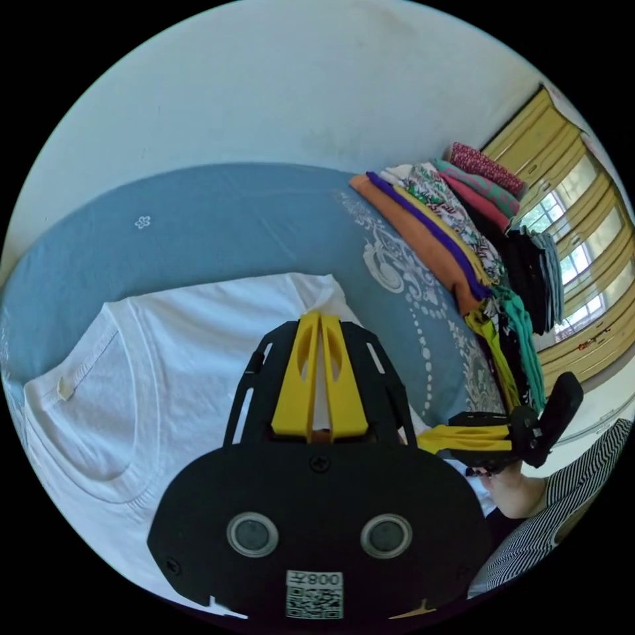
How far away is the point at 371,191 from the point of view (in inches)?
13.09

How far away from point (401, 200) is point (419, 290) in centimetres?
18.7

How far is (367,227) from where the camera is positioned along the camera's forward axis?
11.94 inches

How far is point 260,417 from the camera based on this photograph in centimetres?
6.3

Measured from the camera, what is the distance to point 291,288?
16.8 centimetres

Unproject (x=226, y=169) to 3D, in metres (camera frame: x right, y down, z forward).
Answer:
(-0.146, -0.241, 0.210)

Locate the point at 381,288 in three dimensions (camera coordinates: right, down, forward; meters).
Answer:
(0.086, -0.049, 0.249)

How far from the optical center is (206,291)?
0.135 meters

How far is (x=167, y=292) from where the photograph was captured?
0.119 metres

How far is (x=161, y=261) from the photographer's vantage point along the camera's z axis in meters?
0.129

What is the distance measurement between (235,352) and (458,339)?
36.7cm

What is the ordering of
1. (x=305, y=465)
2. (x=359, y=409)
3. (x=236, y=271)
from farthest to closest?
(x=236, y=271) → (x=359, y=409) → (x=305, y=465)

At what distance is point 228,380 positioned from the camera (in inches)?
4.82

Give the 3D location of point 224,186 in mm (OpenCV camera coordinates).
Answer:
(-131, -189, 195)

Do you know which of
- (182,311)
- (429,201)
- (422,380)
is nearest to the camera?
(182,311)

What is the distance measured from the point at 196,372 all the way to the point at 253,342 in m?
0.049

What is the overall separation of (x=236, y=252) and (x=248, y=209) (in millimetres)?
77

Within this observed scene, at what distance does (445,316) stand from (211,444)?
1.269 feet

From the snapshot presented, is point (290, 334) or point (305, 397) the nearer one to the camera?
point (305, 397)

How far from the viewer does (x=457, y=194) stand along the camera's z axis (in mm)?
455

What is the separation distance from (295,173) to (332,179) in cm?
9.8

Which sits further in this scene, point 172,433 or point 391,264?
point 391,264

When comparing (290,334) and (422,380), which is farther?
(422,380)
